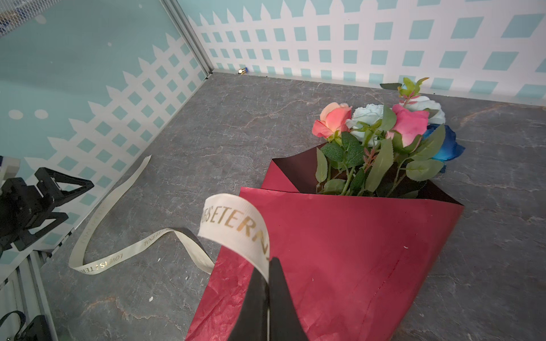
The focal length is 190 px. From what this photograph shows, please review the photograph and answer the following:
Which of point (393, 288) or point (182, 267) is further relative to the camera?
point (182, 267)

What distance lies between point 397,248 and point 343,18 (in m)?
0.41

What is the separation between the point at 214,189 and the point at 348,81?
414mm

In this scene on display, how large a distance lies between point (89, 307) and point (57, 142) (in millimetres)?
386

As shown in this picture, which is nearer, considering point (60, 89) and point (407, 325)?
point (407, 325)

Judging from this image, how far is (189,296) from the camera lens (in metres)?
0.32

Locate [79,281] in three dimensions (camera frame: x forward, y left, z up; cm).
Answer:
(40.6, 40.0, -23.7)

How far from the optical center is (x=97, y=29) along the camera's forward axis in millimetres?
492

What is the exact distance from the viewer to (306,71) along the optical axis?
0.54m

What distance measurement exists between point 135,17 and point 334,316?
781 mm

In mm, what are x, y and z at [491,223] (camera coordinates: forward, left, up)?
(244, -286, -73)

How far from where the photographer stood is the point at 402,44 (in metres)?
0.37

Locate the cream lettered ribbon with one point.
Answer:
(236, 227)

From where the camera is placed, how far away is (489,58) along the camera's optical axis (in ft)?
1.05

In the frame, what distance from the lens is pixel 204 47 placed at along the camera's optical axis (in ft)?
2.27

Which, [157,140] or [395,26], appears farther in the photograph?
[157,140]

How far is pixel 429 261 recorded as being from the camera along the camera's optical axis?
0.656 feet

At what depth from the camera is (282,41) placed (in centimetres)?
50.7
